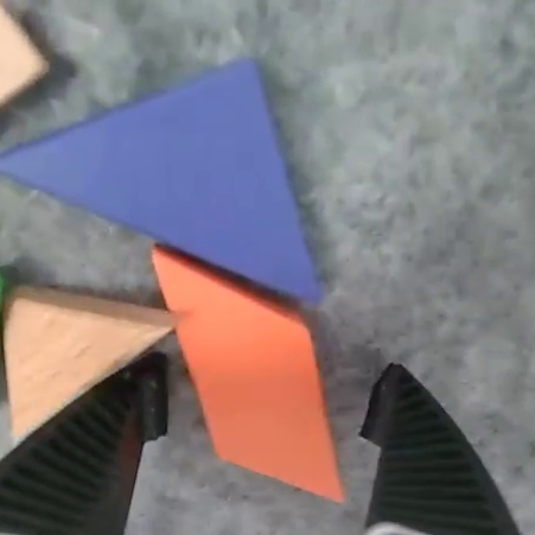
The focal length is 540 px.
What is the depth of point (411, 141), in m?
0.11
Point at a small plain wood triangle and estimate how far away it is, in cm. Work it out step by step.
Position in the image: (61, 344)
Opposite edges: (32, 287), (97, 382)
Apparent span = √((97 - 32)² + (382 - 287)²) = 115 px
Physical span ≈ 2.3 cm
Distance = focal length · physical span / apparent span = 540 · 2.3 / 115 = 10.8 cm
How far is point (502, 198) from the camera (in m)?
0.11
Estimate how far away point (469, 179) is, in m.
0.11
